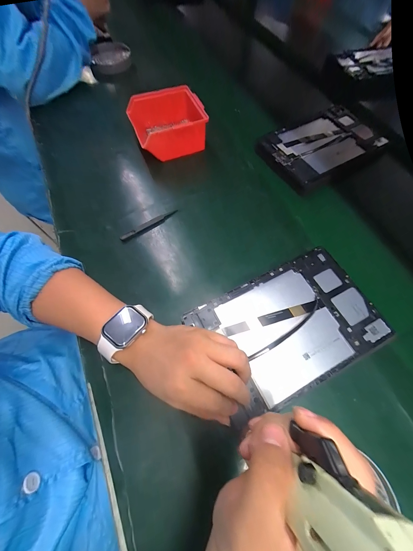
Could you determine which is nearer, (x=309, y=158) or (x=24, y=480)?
(x=24, y=480)

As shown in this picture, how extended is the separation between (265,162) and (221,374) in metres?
0.395

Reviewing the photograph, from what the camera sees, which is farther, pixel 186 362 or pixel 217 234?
pixel 217 234

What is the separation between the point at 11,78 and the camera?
44.7 cm

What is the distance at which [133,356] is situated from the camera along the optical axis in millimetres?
244

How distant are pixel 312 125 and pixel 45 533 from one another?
0.794 m

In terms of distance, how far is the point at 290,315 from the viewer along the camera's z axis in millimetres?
297

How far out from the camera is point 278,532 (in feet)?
0.379

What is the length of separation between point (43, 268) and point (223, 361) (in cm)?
23.8

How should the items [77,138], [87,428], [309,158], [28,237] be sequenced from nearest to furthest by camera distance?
[28,237] → [87,428] → [309,158] → [77,138]

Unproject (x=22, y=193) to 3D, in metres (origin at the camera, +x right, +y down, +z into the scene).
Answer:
(-0.597, -0.265, 0.718)

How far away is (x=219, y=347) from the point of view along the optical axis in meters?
0.236

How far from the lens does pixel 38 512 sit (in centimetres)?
26.3

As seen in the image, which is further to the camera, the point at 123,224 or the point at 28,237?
the point at 123,224

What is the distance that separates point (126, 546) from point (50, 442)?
0.503 ft

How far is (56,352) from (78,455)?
15.3 cm

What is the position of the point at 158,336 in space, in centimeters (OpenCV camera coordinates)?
(-5.6, 7.1, 25.8)

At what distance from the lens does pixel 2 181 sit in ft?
2.274

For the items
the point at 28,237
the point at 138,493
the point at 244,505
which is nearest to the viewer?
the point at 244,505

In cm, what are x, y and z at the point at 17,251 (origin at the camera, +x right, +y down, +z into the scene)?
(-23.1, -2.9, 27.1)

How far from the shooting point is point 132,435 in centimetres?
26.2

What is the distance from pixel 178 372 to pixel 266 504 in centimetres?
11.3

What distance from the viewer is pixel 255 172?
0.434 m
